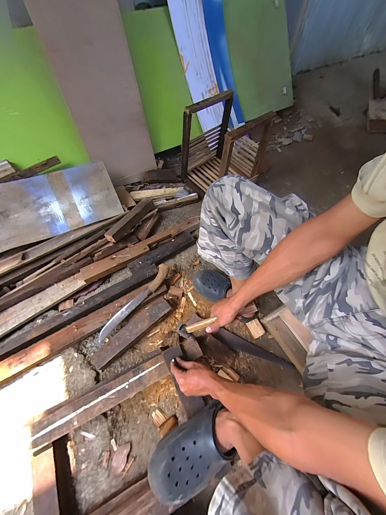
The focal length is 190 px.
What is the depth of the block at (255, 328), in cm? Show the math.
Opposite edges: (252, 320), (260, 337)
Physical size: about 7.3 cm
Apparent size = sqrt((260 - 252)^2 + (337 - 320)^2) = 19 px
Distance from the camera = focal length * physical size / apparent size = 190 * 7.3 / 19 = 73.0 cm
